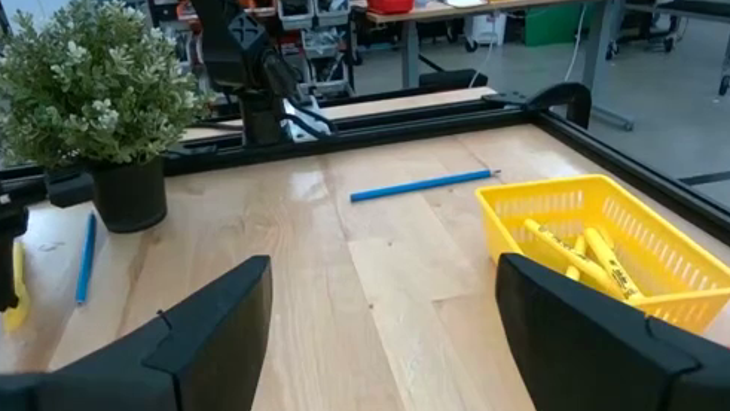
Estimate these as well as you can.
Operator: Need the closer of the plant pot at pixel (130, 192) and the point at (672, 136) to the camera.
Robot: the plant pot at pixel (130, 192)
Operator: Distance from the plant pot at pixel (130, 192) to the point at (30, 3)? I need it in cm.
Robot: 494.8 centimeters
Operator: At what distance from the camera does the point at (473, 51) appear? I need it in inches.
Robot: 189.0 inches
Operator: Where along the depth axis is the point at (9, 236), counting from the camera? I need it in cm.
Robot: 34.3 centimeters
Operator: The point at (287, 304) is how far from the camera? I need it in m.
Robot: 0.376 meters
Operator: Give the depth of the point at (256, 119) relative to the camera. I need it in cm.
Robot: 60.1 centimeters
